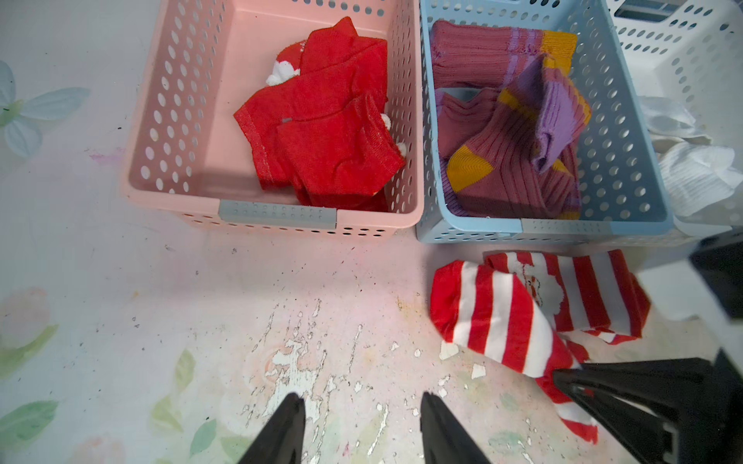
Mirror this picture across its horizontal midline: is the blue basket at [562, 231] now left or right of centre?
right
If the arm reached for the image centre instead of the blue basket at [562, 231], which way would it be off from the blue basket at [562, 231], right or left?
left
